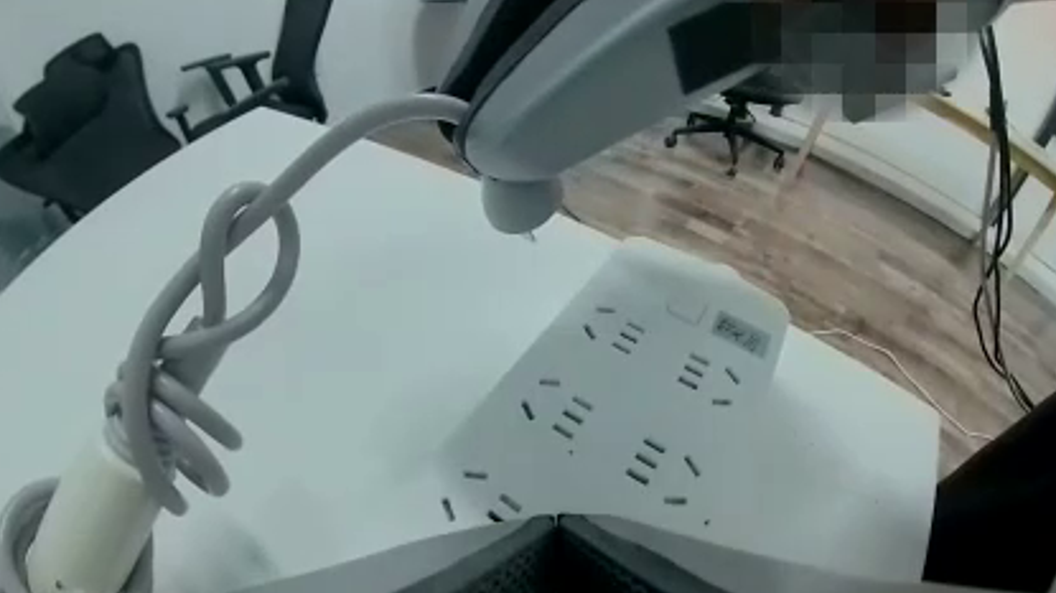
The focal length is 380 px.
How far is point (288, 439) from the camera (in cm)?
15.2
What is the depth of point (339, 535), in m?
0.127
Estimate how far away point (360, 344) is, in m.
0.188
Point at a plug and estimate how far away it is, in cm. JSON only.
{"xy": [512, 202], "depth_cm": 10.1}
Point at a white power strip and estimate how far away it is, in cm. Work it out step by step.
Location: (627, 405)
Edge pixels: (505, 372), (763, 433)
Span in the image = √((763 - 505)² + (433 - 372)²) = 265 px
Actual span ≈ 9.6 cm
Depth = focal length · actual span / span in the image = 380 · 9.6 / 265 = 13.8 cm
